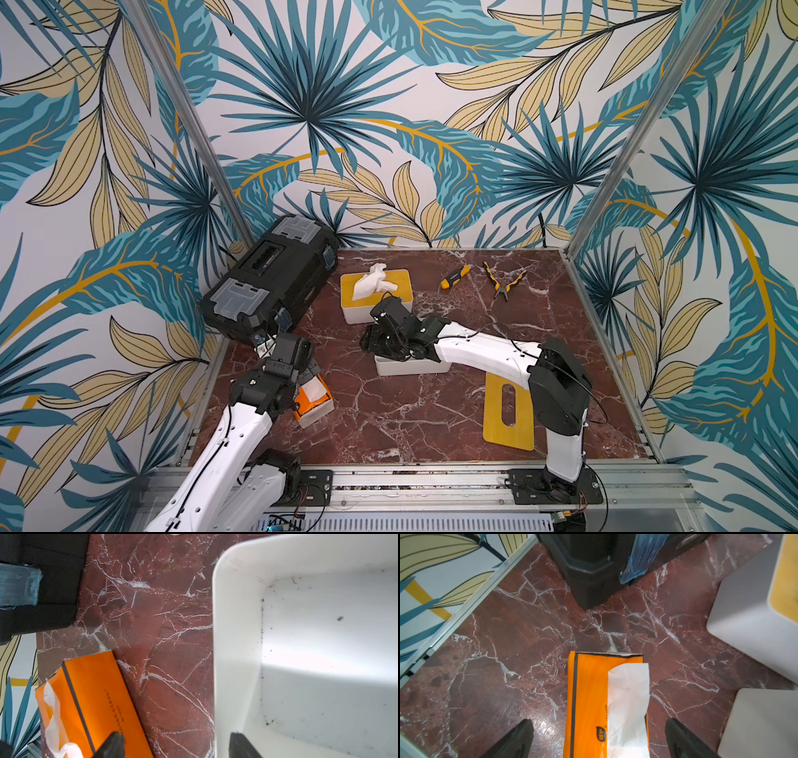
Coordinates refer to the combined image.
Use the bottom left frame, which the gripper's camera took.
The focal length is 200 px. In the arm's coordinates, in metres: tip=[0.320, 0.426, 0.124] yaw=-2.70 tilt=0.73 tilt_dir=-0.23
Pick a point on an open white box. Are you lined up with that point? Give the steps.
Open white box: pixel (233, 554)
Spot straight below the gripper: (244, 684)
Error right in the picture ~ 0.021 m (measured parallel to the ground, though from here the point appears left of the landing spot)
Error up in the picture ~ 0.083 m
Picture right, in the arm's axes = (cos(yaw), sin(yaw)) = (cos(-2.70), sin(-2.70)) = (-0.904, -0.427)
Picture up, in the arm's axes = (-sin(yaw), cos(yaw)) = (0.427, -0.904)
Move = error right * picture right + error up * picture up = 0.021 * (-0.904, -0.427) + 0.083 * (0.427, -0.904) = (0.016, -0.084) m
Target = tip + move = (0.320, 0.426) + (0.016, -0.084) = (0.336, 0.342) m
Distance to move = sqrt(0.016**2 + (-0.084)**2) = 0.086 m
Lined up (within 0.02 m)? 0.086 >= 0.02, so no
